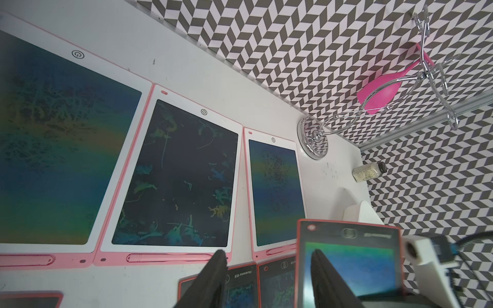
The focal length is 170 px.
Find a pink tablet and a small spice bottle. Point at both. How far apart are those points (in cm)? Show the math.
Pink tablet: pixel (72, 105), depth ≈ 25.1 cm
Small spice bottle: pixel (368, 171), depth ≈ 69.2 cm
Gap across the image ≈ 72.1 cm
Depth gap = 69.2 − 25.1 = 44.1 cm
Distance = √(gap across the image² + depth gap²) = √(72.1² + 44.1²) = 84.5 cm
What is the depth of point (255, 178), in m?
0.413
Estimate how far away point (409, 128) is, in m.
0.746
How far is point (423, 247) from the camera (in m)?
0.226
